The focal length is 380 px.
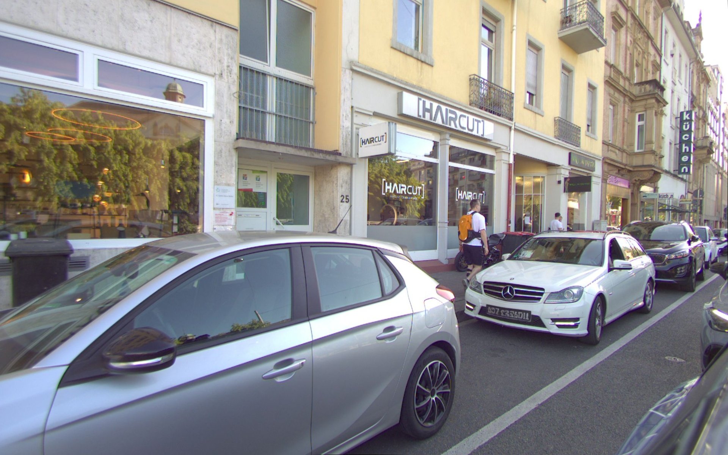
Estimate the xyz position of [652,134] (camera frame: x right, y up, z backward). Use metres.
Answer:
(16.04, 4.70, -20.58)

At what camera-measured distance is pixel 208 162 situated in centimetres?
603

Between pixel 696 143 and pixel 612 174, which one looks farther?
pixel 696 143

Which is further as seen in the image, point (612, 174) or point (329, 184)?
point (612, 174)

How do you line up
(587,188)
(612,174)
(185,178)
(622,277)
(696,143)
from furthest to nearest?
(696,143) → (612,174) → (587,188) → (185,178) → (622,277)

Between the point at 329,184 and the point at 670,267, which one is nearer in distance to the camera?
the point at 329,184

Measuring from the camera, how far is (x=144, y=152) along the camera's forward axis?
1009 cm

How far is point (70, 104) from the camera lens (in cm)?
567

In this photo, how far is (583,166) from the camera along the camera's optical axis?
16463 millimetres

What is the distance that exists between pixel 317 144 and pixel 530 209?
35.5ft

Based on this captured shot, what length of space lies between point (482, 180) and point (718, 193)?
51212 mm

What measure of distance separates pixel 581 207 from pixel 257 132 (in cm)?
1642

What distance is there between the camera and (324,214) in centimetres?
807

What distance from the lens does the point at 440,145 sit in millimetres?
10126

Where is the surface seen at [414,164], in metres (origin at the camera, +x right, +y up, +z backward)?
(2.38, 2.44, -16.33)

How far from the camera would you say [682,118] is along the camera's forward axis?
101 feet

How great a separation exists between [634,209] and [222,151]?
25.0 metres

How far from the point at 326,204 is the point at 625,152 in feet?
64.5

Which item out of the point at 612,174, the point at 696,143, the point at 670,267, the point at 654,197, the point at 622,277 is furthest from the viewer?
the point at 696,143

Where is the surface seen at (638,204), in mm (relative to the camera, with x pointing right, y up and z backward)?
(16753, 1064, -22543)

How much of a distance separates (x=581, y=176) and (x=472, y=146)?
6.63m

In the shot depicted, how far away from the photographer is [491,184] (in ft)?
40.3

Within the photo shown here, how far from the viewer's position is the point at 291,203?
909 centimetres
